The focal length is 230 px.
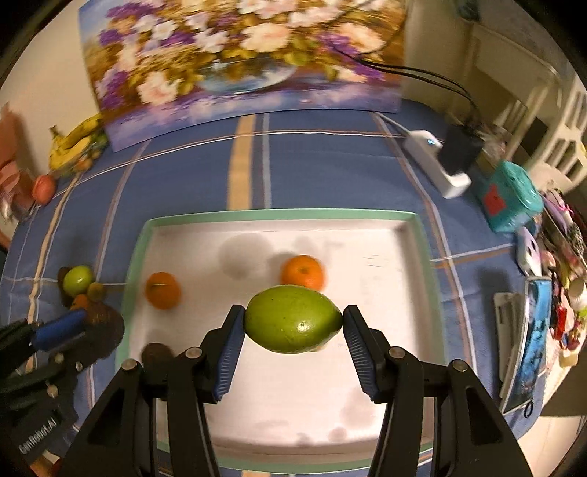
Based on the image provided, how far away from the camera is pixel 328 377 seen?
0.554 feet

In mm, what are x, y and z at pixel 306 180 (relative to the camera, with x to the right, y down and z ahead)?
(17, -85, 259)

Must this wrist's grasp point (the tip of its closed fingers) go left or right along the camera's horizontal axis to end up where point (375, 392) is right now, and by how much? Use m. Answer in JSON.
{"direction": "right", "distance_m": 0.027}

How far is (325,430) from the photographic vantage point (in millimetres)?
147

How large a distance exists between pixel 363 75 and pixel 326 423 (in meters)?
0.479

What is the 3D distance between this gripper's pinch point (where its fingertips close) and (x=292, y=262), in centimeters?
6.2

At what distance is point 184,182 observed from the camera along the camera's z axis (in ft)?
0.879

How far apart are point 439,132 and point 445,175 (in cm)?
18.1

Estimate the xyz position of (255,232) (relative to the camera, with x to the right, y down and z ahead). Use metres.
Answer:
(-0.038, -0.020, 0.231)

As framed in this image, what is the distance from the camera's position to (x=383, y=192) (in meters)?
0.251

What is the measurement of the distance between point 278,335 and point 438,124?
0.499 m

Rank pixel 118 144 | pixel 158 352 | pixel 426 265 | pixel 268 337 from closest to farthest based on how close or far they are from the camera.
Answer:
pixel 268 337, pixel 158 352, pixel 426 265, pixel 118 144

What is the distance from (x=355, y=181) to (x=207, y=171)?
192 millimetres

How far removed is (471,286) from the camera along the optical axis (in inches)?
7.77

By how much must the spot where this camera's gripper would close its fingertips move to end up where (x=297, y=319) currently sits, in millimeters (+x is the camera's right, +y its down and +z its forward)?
(1, -6, -30)

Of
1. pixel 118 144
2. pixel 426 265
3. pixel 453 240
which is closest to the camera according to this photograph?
pixel 426 265

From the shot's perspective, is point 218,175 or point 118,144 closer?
point 218,175

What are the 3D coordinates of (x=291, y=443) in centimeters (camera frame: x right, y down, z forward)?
(-0.1, 16.5, 14.2)

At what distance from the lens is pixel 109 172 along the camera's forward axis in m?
0.302

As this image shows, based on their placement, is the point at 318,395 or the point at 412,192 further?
the point at 412,192

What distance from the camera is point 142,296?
197 mm

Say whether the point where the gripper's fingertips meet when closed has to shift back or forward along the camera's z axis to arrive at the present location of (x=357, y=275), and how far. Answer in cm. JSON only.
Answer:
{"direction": "forward", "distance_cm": 7.9}

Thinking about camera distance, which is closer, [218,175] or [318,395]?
[318,395]

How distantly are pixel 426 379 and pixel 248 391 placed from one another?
0.153 m

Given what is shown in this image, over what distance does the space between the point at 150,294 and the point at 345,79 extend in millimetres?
417

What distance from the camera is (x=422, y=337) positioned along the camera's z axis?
17.6cm

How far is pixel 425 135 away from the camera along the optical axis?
0.270 meters
